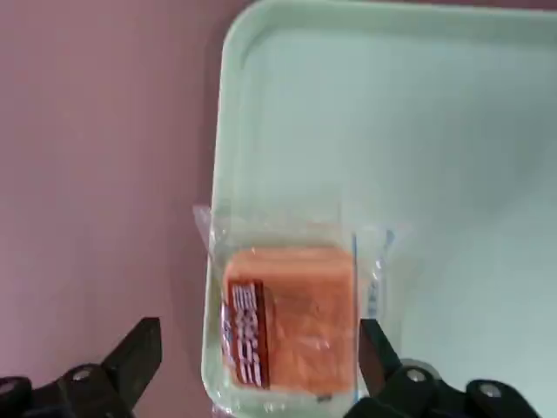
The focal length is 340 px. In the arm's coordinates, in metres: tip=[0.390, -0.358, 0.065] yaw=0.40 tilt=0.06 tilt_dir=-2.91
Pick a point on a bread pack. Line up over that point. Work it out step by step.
Bread pack: at (291, 318)
Going straight down, the gripper lands at: (265, 311)
Error right in the picture ≈ 0.013 m
Error up in the picture ≈ -0.003 m
Picture right, in the arm's axes = (cos(yaw), sin(yaw)) = (cos(0.40), sin(0.40)) = (0.921, 0.389)
Picture up, in the arm's axes = (-sin(yaw), cos(yaw)) = (-0.389, 0.921)
Move = error right * picture right + error up * picture up = 0.013 * (0.921, 0.389) + (-0.003) * (-0.389, 0.921) = (0.013, 0.002) m
Goal = tip + move = (0.390, -0.358) + (0.013, 0.002) = (0.403, -0.356) m
Distance to move = sqrt(0.013^2 + 0.002^2) = 0.013 m
Lined up already (within 0.02 m)? 0.013 < 0.02, so yes
